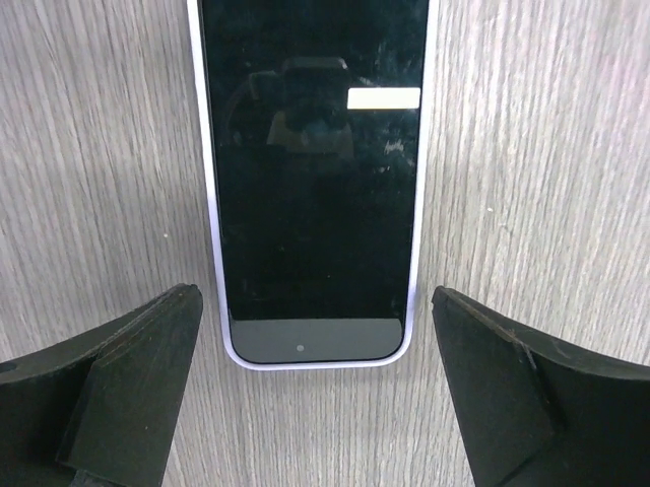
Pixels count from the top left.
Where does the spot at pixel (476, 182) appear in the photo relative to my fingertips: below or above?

above

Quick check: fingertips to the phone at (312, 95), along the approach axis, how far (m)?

0.038

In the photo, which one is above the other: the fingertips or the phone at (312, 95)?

the phone at (312, 95)

